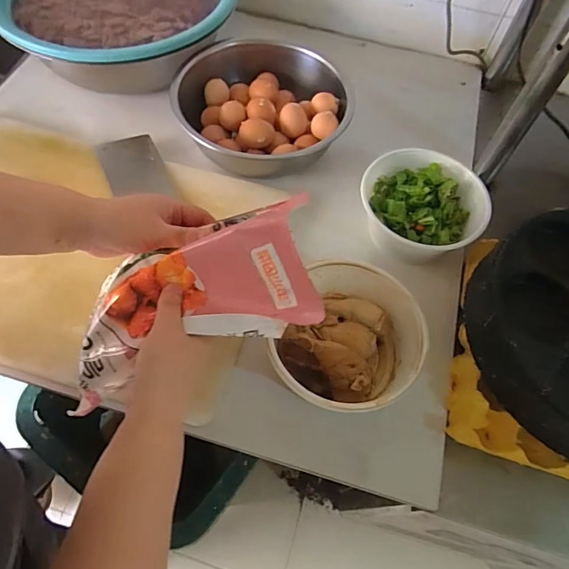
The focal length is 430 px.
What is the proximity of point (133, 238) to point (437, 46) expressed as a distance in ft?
2.10

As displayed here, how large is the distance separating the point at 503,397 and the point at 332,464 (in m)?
0.20

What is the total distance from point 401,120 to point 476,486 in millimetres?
534

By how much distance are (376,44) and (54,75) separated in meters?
0.54

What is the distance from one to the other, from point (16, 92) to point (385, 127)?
0.58 m

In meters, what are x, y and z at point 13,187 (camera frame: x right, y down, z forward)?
(-0.228, -0.082, 0.366)

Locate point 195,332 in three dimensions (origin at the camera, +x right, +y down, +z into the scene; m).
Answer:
(-0.075, 0.041, 0.367)

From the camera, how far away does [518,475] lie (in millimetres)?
489

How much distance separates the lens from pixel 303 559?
3.568 ft

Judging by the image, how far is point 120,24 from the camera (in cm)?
65.1

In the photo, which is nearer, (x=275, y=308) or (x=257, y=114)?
(x=275, y=308)

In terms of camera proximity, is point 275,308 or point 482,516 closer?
point 275,308

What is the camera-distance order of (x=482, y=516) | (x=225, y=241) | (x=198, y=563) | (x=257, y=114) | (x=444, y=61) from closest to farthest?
(x=225, y=241) → (x=482, y=516) → (x=257, y=114) → (x=444, y=61) → (x=198, y=563)

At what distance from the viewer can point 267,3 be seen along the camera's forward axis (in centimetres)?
77.1

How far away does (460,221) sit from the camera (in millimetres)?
538

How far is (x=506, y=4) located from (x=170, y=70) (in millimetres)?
528

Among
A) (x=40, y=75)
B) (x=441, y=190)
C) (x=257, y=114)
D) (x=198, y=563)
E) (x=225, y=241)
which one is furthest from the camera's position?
(x=198, y=563)

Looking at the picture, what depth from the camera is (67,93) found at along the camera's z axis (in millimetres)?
687

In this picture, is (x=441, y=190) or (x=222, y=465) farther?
(x=222, y=465)

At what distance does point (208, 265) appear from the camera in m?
0.37

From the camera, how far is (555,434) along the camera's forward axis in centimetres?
43.7

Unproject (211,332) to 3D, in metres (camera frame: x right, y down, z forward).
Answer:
(-0.062, 0.040, 0.369)

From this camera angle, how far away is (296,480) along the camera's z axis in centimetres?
112.5
